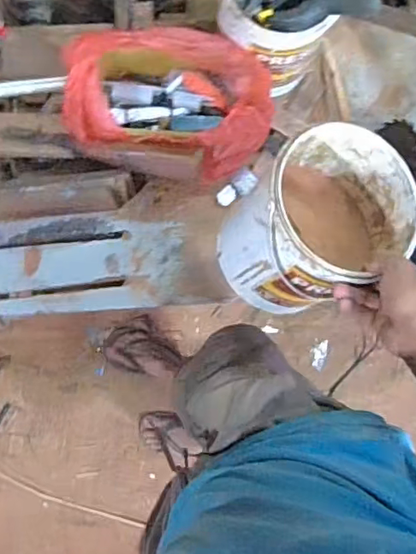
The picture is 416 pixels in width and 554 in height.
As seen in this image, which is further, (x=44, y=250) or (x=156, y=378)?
(x=156, y=378)

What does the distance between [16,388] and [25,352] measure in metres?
0.101

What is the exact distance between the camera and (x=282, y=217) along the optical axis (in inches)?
22.37

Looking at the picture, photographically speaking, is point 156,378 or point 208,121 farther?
point 156,378

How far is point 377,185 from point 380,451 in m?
0.326

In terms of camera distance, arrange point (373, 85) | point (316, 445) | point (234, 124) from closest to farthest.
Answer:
point (316, 445), point (234, 124), point (373, 85)

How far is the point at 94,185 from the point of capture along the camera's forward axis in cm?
84.1

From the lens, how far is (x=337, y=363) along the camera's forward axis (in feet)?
5.155

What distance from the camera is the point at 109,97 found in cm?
90.8

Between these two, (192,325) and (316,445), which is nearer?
(316,445)

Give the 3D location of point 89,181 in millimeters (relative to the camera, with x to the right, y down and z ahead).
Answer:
(-182, -144, 842)

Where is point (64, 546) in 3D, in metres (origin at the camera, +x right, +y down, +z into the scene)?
(-0.391, 0.736, 1.420)

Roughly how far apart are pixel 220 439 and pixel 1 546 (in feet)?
3.561

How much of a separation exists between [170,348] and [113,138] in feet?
2.313

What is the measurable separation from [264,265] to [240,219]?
67 mm

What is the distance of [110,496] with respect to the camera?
1.440 metres

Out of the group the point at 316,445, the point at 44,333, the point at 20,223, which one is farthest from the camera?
the point at 44,333

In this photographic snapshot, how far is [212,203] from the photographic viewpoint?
0.942 m

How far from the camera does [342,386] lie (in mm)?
1567

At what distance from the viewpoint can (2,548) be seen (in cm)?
140.9

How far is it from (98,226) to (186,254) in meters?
0.160

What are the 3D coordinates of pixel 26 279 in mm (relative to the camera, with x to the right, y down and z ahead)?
(-319, 5, 949)

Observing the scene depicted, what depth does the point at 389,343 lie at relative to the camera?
1.784ft
